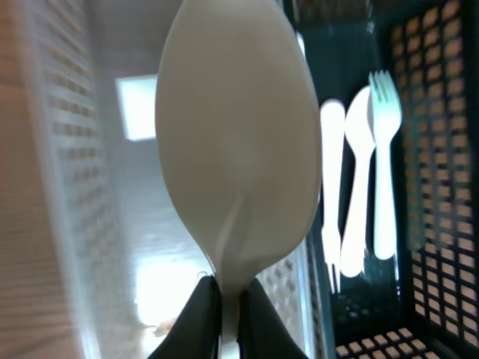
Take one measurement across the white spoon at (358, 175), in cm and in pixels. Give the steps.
True size ≈ 15.6 cm
Endpoints: (355, 275), (361, 90)
Size in pixels = sqrt((361 - 355)^2 + (275 - 90)^2) = 185 px
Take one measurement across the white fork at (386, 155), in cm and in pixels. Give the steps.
True size ≈ 15.7 cm
Endpoints: (384, 72), (389, 257)
Size in pixels = sqrt((389 - 384)^2 + (257 - 72)^2) = 185 px
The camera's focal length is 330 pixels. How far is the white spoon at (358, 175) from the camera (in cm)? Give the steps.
Distance from the camera = focal length * true size / size in pixels = 330 * 15.6 / 185 = 27.8 cm
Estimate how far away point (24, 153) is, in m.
0.23
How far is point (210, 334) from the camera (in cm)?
6.8
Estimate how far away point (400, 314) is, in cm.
29.1
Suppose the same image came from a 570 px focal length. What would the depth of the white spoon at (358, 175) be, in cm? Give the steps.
Distance from the camera = focal length * true size / size in pixels = 570 * 15.6 / 185 = 48.1 cm
